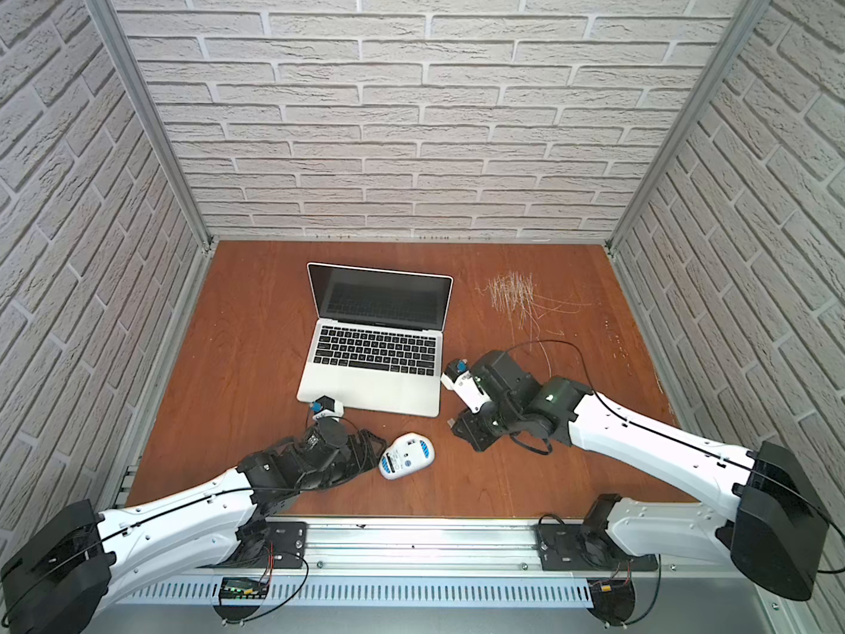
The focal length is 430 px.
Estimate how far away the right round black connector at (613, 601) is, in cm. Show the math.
Actual size ≈ 7.4 cm
Opposite edges: (591, 601), (635, 601)
Apparent size = 635 - 591 = 44 px
Distance from the camera = focal length · actual size / apparent size = 430 · 7.4 / 44 = 72.3 cm
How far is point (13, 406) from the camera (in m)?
0.632
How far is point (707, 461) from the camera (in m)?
0.458
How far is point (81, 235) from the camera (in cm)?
76.1
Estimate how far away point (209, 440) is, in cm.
87.5
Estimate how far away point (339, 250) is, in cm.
122.6
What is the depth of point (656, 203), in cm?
109.4
